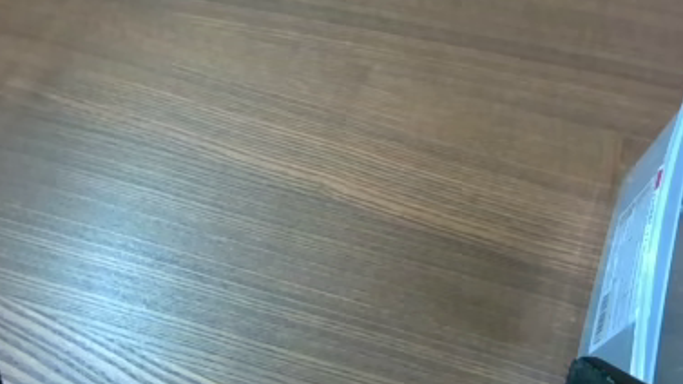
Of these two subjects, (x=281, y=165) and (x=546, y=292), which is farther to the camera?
(x=281, y=165)

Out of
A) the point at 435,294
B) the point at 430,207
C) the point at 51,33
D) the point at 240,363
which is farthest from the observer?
the point at 51,33

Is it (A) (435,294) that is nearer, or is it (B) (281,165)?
(A) (435,294)

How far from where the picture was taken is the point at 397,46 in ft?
1.326

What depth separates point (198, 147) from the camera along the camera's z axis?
362mm

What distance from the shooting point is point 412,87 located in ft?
1.275

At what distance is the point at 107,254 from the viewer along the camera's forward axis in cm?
32.7

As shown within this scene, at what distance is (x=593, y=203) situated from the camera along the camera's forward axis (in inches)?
14.01

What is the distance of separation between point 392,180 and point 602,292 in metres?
0.126

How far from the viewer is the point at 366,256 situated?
334 millimetres

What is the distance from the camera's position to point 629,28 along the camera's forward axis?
0.420 meters

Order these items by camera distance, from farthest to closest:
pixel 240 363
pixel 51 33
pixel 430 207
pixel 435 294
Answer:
pixel 51 33 → pixel 430 207 → pixel 435 294 → pixel 240 363

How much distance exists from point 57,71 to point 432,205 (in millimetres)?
265

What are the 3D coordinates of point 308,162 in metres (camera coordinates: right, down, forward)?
(-0.021, -0.018, 0.360)

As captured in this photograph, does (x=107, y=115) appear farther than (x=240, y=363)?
Yes

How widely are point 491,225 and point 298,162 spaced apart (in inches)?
4.70

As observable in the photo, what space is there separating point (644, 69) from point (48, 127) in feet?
1.289

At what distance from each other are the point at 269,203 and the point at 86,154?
12.2 centimetres

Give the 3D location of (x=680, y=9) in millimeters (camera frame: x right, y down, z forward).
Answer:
(236, -128, 428)

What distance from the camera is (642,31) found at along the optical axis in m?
0.418

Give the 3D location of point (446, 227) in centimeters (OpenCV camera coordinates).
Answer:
(5.9, 2.0, 34.5)

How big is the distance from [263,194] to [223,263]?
48mm

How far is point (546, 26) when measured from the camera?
41.7 centimetres
